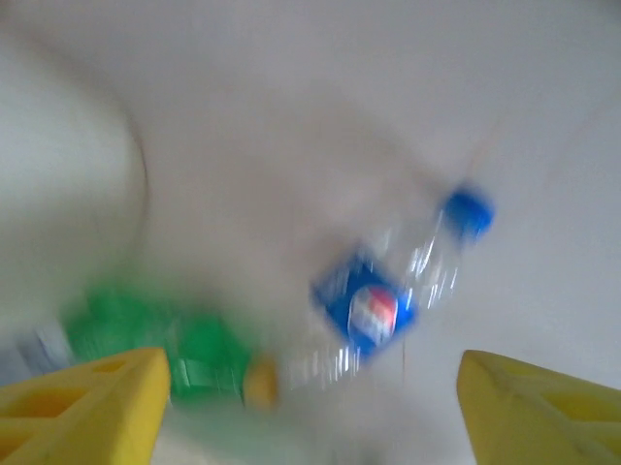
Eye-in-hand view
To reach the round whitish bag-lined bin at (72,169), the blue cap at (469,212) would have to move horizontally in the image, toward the left.
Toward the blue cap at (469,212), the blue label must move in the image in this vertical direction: up.
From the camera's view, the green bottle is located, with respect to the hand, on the left.
